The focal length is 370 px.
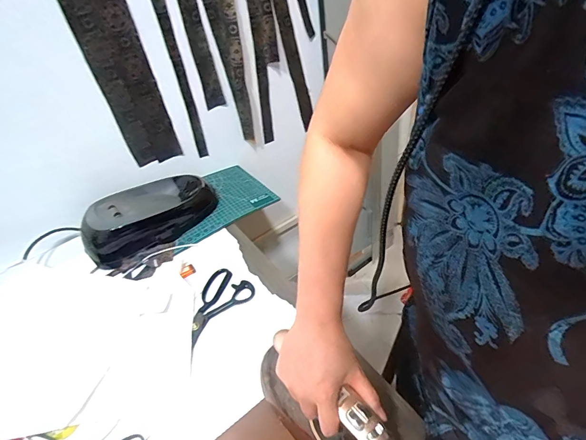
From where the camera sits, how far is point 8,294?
0.749 meters

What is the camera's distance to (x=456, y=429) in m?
0.315

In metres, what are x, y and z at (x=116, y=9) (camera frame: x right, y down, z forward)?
(-0.333, -0.397, 0.698)

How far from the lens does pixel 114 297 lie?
2.291 feet

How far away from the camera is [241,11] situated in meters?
0.842

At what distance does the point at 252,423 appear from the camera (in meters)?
0.527

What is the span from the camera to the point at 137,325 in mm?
655

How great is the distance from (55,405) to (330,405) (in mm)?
442

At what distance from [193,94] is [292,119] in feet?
1.044

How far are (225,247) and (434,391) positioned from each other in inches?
21.74

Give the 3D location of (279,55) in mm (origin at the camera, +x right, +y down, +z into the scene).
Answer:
(-34, -424, 955)

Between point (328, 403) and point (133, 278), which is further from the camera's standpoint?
point (133, 278)

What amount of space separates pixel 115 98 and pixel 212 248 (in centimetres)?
37.6

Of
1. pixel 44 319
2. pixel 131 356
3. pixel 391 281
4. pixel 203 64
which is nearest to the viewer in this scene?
pixel 131 356

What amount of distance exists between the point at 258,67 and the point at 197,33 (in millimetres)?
178

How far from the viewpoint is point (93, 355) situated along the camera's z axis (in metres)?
0.616

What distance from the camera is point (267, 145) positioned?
42.43 inches

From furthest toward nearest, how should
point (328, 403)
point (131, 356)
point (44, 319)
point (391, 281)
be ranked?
point (391, 281), point (44, 319), point (131, 356), point (328, 403)

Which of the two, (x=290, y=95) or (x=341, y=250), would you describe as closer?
(x=341, y=250)

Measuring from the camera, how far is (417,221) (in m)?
0.229

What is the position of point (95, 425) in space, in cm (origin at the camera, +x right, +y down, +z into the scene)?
(-28.7, 29.8, 53.7)

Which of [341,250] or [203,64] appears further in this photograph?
[203,64]

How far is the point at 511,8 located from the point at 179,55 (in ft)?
2.540
